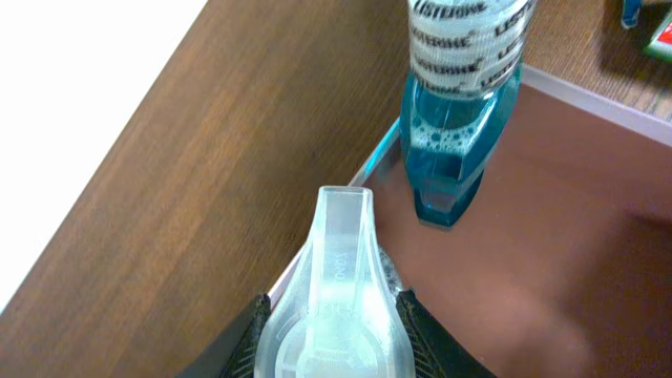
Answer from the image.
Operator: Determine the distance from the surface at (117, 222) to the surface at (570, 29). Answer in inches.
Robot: 16.3 in.
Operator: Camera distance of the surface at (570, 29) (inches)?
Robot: 9.7 in.
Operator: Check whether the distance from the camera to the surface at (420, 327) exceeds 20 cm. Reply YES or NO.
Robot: NO.
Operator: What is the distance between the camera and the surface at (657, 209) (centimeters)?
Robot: 20.1 cm.
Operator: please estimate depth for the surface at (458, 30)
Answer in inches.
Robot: 3.1 in.
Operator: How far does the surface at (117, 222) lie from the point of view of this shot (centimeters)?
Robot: 32.3 cm.
